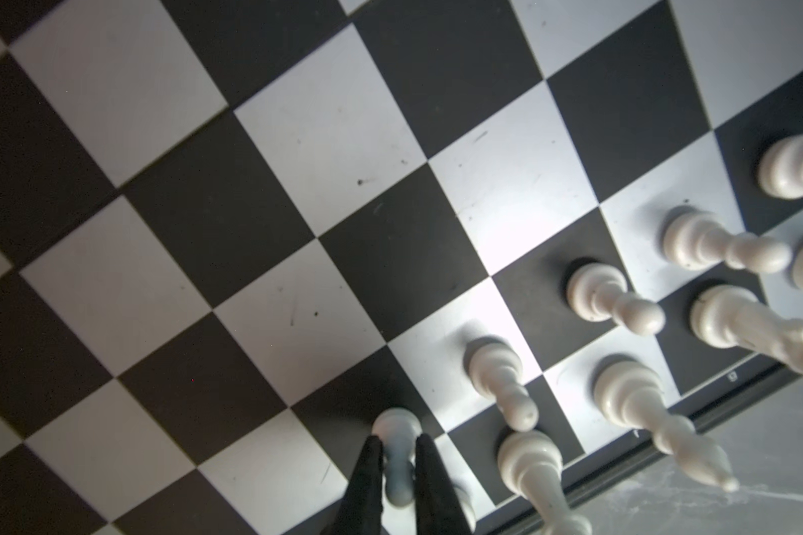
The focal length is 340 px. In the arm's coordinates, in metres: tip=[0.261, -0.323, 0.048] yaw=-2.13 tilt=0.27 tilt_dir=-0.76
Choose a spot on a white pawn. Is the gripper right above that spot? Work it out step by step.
White pawn: pixel (397, 467)
Where the gripper would land: (398, 457)
Gap right in the picture ≈ -0.001 m
Gap up in the picture ≈ 0.002 m
Picture right, in the arm's axes = (cos(yaw), sin(yaw)) = (cos(-2.13), sin(-2.13)) = (-0.531, -0.848)
Picture up, in the arm's axes = (-sin(yaw), cos(yaw)) = (0.848, -0.531)
Move = gap right × picture right + gap up × picture up = -0.001 × (-0.531, -0.848) + 0.002 × (0.848, -0.531) = (0.002, 0.000) m
New position = tip + move = (0.261, -0.323) + (0.002, 0.000) = (0.263, -0.323) m
Distance to move = √(0.002² + 0.000²) = 0.002 m
Lined up (within 0.02 m)? 0.002 < 0.02, so yes
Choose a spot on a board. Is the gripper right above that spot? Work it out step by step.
Board: pixel (295, 175)
Where the gripper would land: (398, 457)
Gap right in the picture ≈ -0.027 m
Gap up in the picture ≈ 0.072 m
Picture right, in the arm's axes = (cos(yaw), sin(yaw)) = (cos(-2.13), sin(-2.13)) = (-0.531, -0.848)
Picture up, in the arm's axes = (-sin(yaw), cos(yaw)) = (0.848, -0.531)
Move = gap right × picture right + gap up × picture up = -0.027 × (-0.531, -0.848) + 0.072 × (0.848, -0.531) = (0.075, -0.015) m
New position = tip + move = (0.261, -0.323) + (0.075, -0.015) = (0.336, -0.338) m
Distance to move = √(0.075² + (-0.015)²) = 0.076 m
Lined up (within 0.02 m)? 0.076 ≥ 0.02, so no
